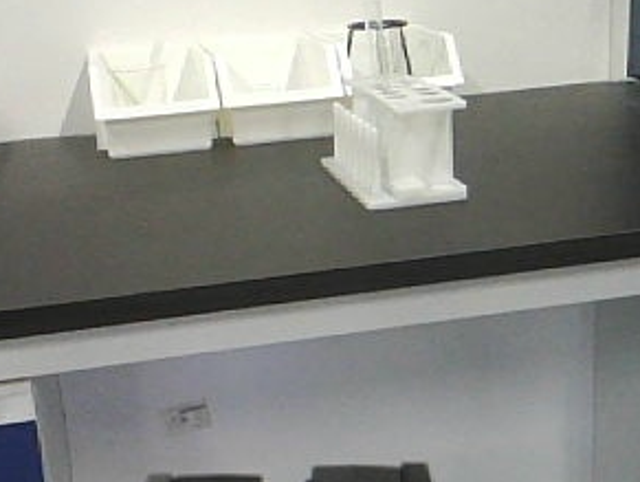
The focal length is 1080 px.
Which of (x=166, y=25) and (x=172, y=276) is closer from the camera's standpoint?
(x=172, y=276)

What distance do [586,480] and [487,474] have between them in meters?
0.138

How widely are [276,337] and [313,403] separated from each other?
44.3 cm

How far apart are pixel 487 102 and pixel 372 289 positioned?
2.440ft

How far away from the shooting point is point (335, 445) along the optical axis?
1.336 m

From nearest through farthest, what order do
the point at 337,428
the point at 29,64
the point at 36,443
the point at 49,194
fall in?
the point at 36,443
the point at 49,194
the point at 337,428
the point at 29,64

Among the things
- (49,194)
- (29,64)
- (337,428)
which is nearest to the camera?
(49,194)

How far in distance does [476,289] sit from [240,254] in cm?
20.0

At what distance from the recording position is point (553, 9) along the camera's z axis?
1.642 meters

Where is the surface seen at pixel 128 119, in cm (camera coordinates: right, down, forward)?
(-23.3, -14.7, 132.2)

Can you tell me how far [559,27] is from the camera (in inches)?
65.01

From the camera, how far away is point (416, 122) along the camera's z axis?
1.058 meters

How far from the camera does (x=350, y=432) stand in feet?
4.385

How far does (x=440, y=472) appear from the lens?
1.378 metres

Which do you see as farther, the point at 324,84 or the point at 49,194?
the point at 324,84

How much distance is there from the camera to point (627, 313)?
127.5 cm

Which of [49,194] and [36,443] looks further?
[49,194]

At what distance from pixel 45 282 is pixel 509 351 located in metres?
0.669

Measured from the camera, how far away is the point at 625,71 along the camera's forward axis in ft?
5.508

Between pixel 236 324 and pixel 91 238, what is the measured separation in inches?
7.95

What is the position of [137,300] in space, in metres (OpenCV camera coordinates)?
(-0.143, 0.047, 0.843)

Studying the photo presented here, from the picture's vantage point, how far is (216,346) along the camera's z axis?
2.902 feet

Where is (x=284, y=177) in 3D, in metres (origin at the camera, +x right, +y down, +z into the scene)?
(-0.039, -0.069, 1.187)
